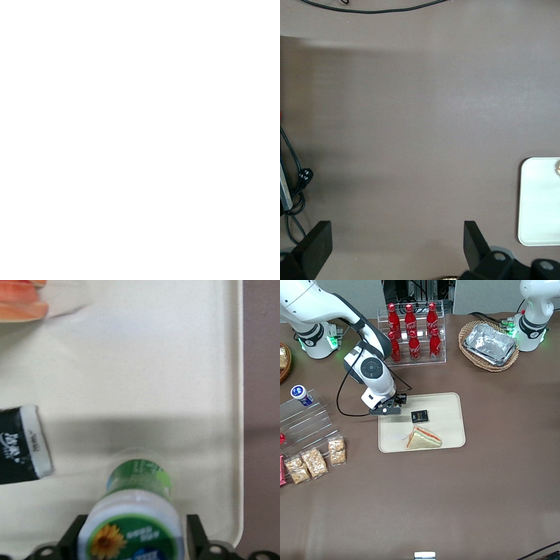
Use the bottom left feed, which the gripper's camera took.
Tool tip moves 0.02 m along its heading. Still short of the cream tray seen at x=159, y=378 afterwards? Yes.
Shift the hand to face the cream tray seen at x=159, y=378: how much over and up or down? 0.012 m to the right, 0.092 m up.
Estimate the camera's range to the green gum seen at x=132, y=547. 0.121 m.
